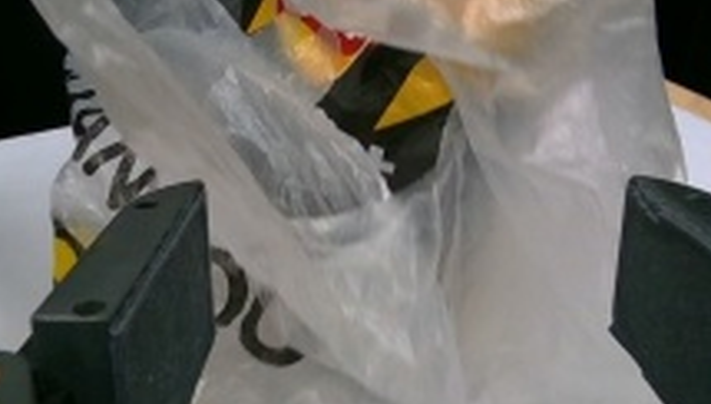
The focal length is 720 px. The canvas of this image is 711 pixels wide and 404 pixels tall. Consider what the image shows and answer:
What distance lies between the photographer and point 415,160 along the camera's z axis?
0.747 feet

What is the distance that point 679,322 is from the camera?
0.086 meters

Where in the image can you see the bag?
[484, 31]

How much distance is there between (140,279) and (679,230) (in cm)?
6.3

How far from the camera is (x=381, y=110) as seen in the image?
0.223 meters

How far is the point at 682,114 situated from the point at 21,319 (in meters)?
0.439

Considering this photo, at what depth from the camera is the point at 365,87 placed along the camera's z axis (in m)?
0.224

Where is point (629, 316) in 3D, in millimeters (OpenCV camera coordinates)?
(37, 15, 98)

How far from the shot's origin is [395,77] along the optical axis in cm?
21.9

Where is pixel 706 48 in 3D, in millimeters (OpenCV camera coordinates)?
(724, -319, 1468)

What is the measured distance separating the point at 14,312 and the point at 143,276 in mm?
292

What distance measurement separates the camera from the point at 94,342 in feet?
0.224

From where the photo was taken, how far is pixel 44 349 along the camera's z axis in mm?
69

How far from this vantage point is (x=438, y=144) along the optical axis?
8.91 inches
